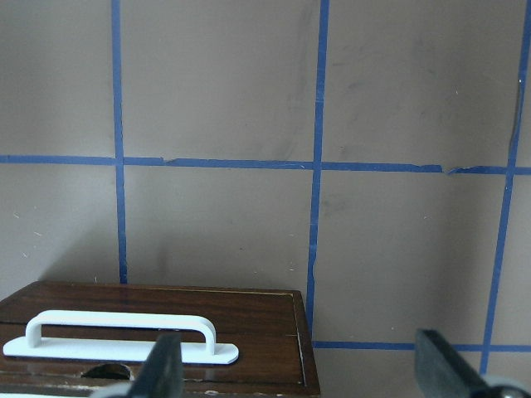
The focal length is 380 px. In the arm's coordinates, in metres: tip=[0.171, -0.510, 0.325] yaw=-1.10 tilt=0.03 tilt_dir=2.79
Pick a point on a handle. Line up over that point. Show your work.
Handle: at (52, 317)
Where the gripper would land: (283, 215)
Gap right in the picture ≈ -0.208 m
Gap up in the picture ≈ -0.064 m
Picture right, in the arm's axes = (cos(yaw), sin(yaw)) = (cos(-1.10), sin(-1.10)) = (0.454, -0.891)
Picture up, in the arm's axes = (-sin(yaw), cos(yaw)) = (0.891, 0.454)
Move = gap right · picture right + gap up · picture up = -0.208 · (0.454, -0.891) + (-0.064) · (0.891, 0.454) = (-0.151, 0.156) m
Target = tip + move = (0.171, -0.510) + (-0.151, 0.156) = (0.020, -0.354) m
Distance to move = √((-0.151)² + 0.156²) = 0.217 m
Lined up to begin with (within 0.02 m)? 0.217 ≥ 0.02, so no
